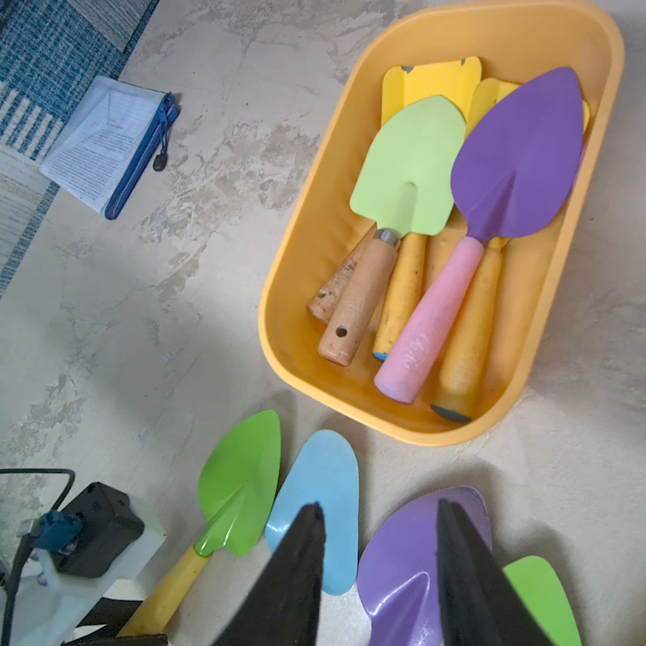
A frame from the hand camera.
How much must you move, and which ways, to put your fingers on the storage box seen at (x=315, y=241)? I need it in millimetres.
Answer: left: 45 mm, then up: 20 mm, then forward: 187 mm
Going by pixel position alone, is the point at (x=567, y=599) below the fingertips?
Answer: yes
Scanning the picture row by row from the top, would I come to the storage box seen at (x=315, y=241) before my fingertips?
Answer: yes
